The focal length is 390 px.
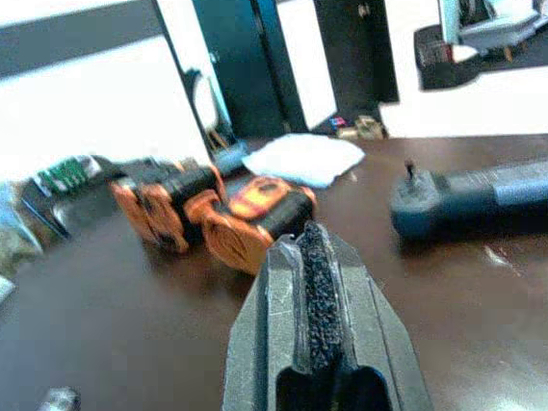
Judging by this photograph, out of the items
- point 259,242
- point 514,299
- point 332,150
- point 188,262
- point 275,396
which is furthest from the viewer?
point 332,150

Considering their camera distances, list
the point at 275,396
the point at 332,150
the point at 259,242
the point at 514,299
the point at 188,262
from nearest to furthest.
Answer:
the point at 275,396
the point at 514,299
the point at 259,242
the point at 188,262
the point at 332,150

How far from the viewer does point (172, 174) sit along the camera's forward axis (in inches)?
19.35

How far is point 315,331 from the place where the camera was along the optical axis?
74 millimetres

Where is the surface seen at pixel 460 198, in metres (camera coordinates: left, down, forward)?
(-0.158, -0.006, 0.334)

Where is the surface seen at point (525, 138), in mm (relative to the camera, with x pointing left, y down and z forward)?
(-308, -83, 482)

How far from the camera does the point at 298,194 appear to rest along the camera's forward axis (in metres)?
0.408

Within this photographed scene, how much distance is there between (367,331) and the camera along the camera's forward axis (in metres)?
0.073

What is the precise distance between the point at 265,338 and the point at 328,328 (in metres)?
0.012

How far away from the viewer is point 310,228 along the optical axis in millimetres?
110

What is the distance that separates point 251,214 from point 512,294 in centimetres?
21.8

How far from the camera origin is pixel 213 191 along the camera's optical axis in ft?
1.652

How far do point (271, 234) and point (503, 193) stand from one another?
0.646 feet

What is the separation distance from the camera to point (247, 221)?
371 mm

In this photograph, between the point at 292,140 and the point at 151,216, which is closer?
the point at 151,216

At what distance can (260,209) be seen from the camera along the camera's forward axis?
14.90 inches

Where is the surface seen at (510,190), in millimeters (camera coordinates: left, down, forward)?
(-192, -13, 320)

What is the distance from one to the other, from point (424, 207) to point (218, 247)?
0.661 ft

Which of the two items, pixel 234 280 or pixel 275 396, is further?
pixel 234 280

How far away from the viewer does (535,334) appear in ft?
0.812

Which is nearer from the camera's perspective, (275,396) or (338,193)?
(275,396)

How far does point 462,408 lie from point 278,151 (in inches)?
18.53

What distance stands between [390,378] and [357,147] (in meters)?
0.625
